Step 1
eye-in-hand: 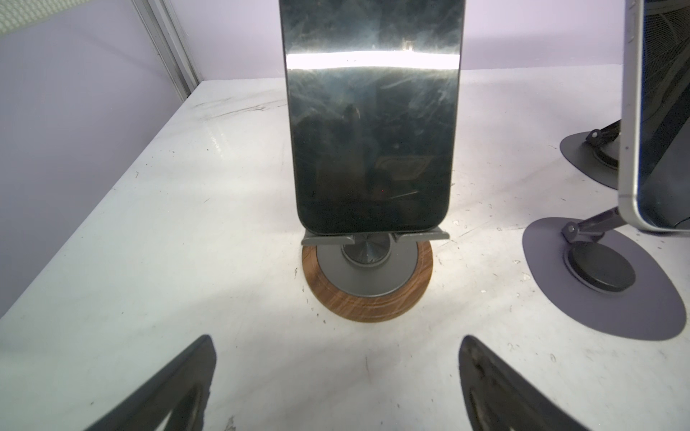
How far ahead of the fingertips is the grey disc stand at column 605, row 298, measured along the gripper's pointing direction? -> ~4.9 cm
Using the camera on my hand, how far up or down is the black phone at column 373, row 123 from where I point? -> up: 7.3 cm
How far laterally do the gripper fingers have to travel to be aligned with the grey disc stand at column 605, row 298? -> right: 16.8 cm
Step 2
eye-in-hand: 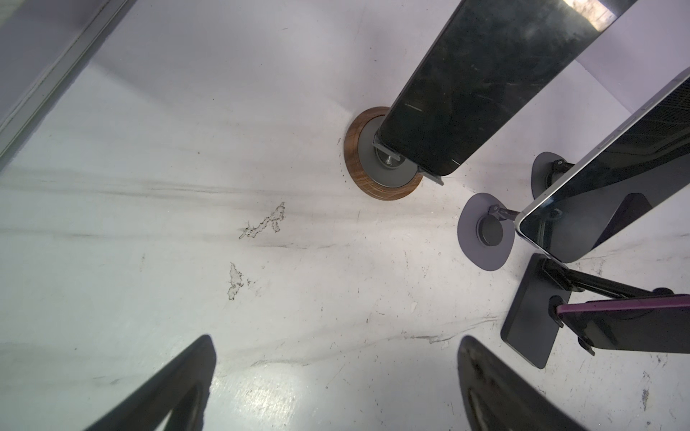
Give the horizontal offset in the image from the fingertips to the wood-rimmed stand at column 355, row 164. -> right: 1.9 cm
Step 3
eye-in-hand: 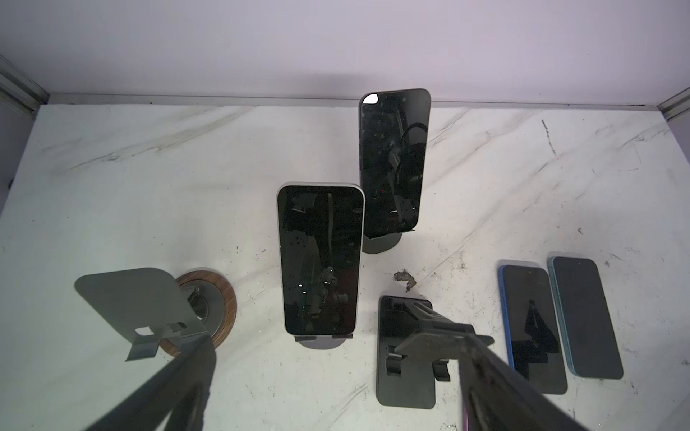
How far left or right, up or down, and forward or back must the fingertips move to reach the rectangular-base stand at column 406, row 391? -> right: 8.2 cm; down: 22.0 cm; forward: 10.6 cm
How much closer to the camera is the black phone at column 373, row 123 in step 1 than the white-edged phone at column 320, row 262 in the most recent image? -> 11.2 cm
